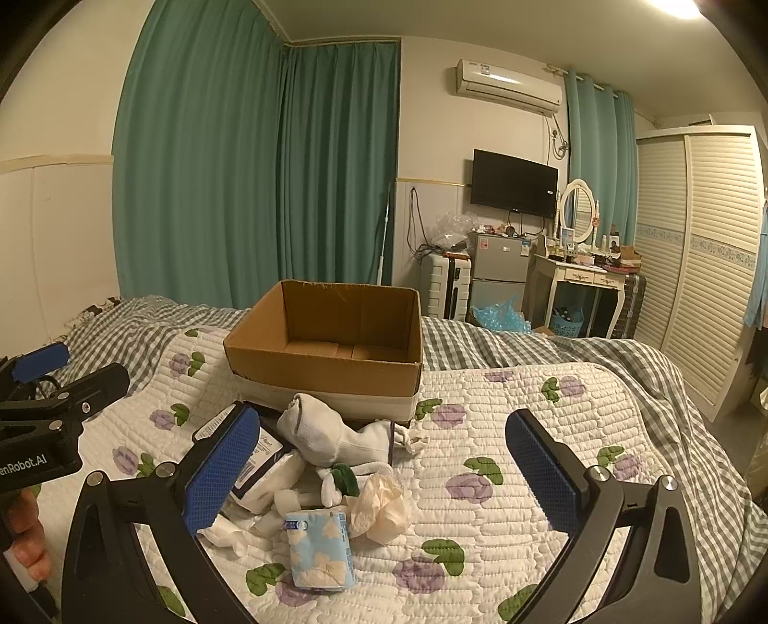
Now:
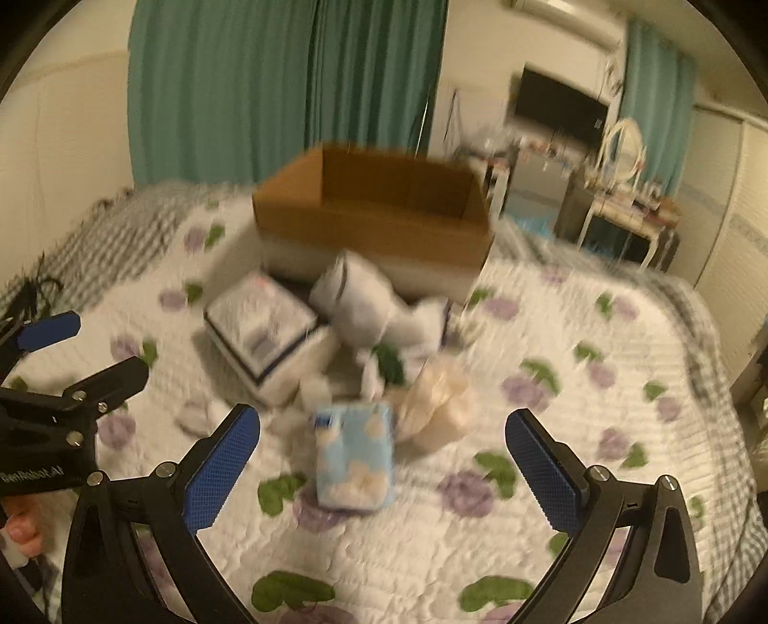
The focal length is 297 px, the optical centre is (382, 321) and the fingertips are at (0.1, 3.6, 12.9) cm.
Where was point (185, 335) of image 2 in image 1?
[177, 453]
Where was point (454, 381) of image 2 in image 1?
[390, 489]
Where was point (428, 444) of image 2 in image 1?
[379, 539]
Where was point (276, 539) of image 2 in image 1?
[262, 612]
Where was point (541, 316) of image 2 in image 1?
[487, 415]
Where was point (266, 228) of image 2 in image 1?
[236, 370]
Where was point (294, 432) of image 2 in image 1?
[272, 533]
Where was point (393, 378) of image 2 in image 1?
[347, 490]
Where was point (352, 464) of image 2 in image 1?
[317, 556]
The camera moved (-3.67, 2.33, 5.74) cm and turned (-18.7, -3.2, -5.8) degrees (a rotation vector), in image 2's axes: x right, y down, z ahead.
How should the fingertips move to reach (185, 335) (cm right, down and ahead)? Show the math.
In image 1: (177, 453)
Lens distortion: too large to triangulate
Depth by eye ≈ 26.3 cm
Right of the camera ≈ -20.9 cm
Down from the camera ≈ 1.5 cm
Offset = (right, down, depth) − fingertips = (-20.9, 1.5, 26.3) − (0.1, 3.6, 12.9) = (-21.0, -2.1, 13.4) cm
Would closing now pinch that exact spot? no
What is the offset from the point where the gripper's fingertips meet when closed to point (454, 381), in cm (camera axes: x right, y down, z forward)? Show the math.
In image 1: (390, 489)
Lens distortion: large, but it mostly cancels out here
Without the rotation = (390, 489) rotated by (18.7, 3.2, 5.8) degrees = (394, 379)
Parallax in x = 394 − 454 = -60 px
Pixels from centre = 394 − 382 = 12 px
Depth = (focal length × move right − pixels from centre × move ahead) / parallax = (297 × (-3.67) − 12 × 5.74) / (-60) = (-1089.99 − 68.88) / (-60) = -1158.87 / (-60) = 19.3 cm
Right of the camera ≈ 4.8 cm
Down from the camera ≈ 4.0 cm
Offset = (right, down, depth) − fingertips = (4.8, 4.0, 19.3) − (0.1, 3.6, 12.9) = (4.7, 0.4, 6.4) cm
Would closing now pinch that exact spot? no
